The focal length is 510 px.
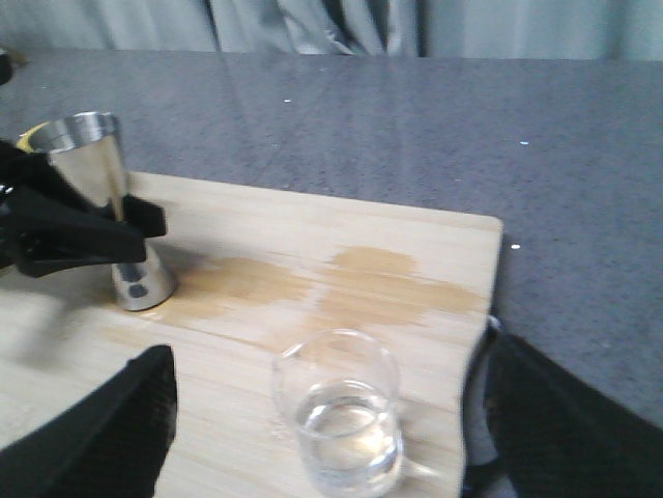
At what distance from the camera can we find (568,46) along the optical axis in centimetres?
57.0

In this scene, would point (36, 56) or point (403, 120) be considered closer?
point (403, 120)

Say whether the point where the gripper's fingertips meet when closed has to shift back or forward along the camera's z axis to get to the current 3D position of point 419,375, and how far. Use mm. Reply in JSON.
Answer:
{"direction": "forward", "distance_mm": 143}

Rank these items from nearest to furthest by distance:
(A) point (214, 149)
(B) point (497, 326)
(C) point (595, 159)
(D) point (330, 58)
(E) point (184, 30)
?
1. (B) point (497, 326)
2. (C) point (595, 159)
3. (A) point (214, 149)
4. (D) point (330, 58)
5. (E) point (184, 30)

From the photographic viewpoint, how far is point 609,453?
7.1cm

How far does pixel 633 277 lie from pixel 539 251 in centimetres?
5.7

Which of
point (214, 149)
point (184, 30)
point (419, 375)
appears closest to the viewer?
point (419, 375)

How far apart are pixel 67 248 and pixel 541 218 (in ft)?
1.033

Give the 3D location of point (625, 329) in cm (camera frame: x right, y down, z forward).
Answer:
(16.4, 5.2, 29.0)

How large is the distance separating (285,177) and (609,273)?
0.265 metres

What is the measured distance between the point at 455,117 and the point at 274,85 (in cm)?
23.1

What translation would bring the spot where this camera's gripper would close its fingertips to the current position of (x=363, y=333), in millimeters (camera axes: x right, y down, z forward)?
(15, 21, 165)

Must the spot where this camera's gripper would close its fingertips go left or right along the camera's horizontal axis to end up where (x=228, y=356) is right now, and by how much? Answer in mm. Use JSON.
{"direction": "left", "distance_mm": 60}

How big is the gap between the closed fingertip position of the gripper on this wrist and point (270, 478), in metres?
0.136

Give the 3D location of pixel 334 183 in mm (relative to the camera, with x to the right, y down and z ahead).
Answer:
(-1, -48, 439)

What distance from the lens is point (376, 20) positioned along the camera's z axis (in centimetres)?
62.3

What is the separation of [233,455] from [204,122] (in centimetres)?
40.4

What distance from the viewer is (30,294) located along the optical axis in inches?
13.53

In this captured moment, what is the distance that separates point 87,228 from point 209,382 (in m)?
0.108

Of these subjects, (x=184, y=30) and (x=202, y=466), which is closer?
(x=202, y=466)

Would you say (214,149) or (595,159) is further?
(214,149)

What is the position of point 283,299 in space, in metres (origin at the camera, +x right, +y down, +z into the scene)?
(-0.032, 0.038, 0.313)

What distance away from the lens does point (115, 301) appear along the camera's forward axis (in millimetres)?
328

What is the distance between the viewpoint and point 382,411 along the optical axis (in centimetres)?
24.2

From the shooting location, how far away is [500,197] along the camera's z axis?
1.300ft

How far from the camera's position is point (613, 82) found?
521 mm

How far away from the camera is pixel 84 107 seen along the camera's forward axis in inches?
24.60
